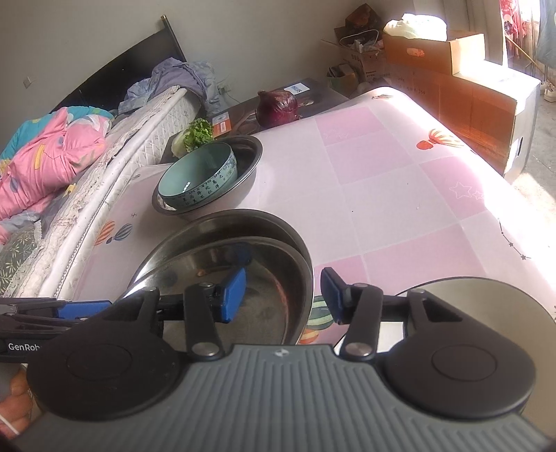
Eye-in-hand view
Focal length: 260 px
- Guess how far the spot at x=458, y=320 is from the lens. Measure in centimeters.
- About 6.1cm from the camera.
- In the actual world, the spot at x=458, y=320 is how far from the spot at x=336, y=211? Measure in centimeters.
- I get 21.4cm.
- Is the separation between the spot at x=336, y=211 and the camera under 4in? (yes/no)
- No.
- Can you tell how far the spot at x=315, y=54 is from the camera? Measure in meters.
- 1.549m.
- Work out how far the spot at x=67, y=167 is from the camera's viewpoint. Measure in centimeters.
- Somewhere near 62.3cm.
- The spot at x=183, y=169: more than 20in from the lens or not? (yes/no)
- No.
